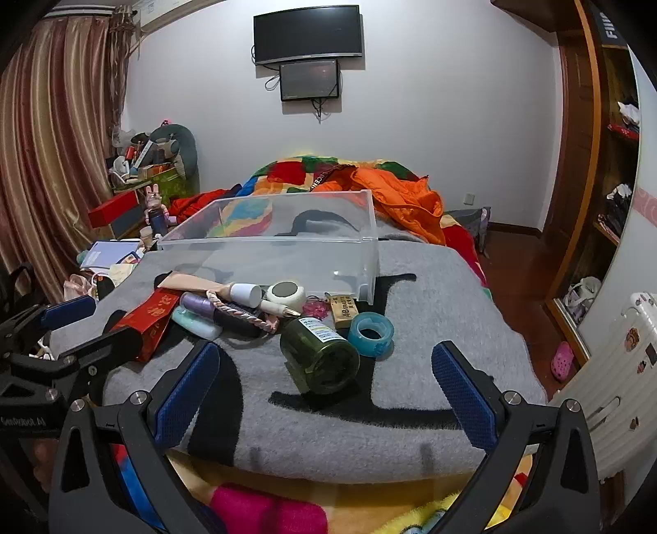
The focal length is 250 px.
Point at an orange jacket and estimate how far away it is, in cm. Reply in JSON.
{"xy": [394, 197], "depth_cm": 56.9}
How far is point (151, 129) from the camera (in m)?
1.57
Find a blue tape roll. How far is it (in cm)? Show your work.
Location: (372, 331)
Endpoints: (349, 329), (393, 340)
Size in pixels = sqrt((393 - 349)^2 + (340 - 329)^2) = 45 px
Physical size ≈ 3.9 cm
Distance from the camera = focal length * physical size / size in pixels = 250 * 3.9 / 45 = 21.7 cm
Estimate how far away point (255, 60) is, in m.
1.25
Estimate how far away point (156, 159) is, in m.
1.50
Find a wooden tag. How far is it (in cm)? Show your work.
Location: (343, 308)
Endpoints: (331, 313), (356, 305)
Size in pixels = sqrt((356 - 331)^2 + (313 - 305)^2) = 26 px
Physical size ≈ 2.6 cm
Distance from the camera = focal length * physical size / size in pixels = 250 * 2.6 / 26 = 25.0 cm
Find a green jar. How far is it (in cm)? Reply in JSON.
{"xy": [322, 355], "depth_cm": 15.3}
